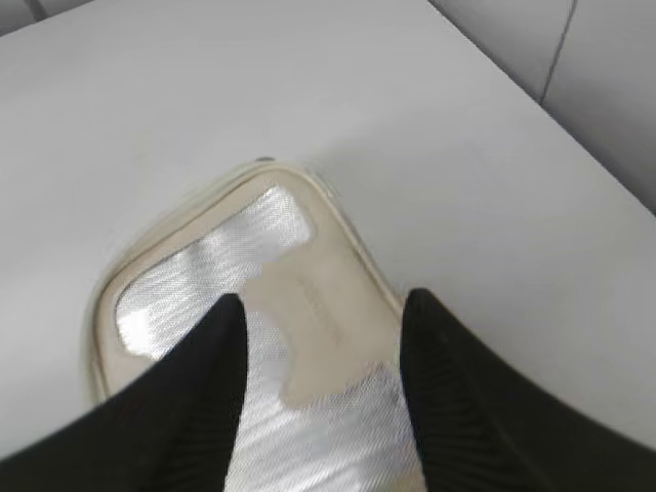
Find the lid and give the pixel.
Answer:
(298,309)

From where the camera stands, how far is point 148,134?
45.0 cm

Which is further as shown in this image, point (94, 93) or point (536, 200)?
point (94, 93)

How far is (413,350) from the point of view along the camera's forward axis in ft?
0.351

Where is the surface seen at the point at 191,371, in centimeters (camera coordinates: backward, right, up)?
(-8.4, -2.3, -2.4)

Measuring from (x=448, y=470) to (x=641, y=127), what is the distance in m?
0.392

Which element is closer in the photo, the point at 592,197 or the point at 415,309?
the point at 415,309

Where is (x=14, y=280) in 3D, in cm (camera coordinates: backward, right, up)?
(-38.7, -24.0, -4.0)

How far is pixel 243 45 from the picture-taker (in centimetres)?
49.8

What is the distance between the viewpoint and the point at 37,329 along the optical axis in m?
0.362

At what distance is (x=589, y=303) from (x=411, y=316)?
10.29 inches

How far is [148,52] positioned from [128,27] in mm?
54

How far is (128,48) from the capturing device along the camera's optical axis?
51.7 centimetres

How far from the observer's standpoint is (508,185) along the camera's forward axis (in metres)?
0.376

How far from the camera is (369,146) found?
16.24 inches

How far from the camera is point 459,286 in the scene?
0.339 metres

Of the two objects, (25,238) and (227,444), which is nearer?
(227,444)

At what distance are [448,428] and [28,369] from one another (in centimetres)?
35.1
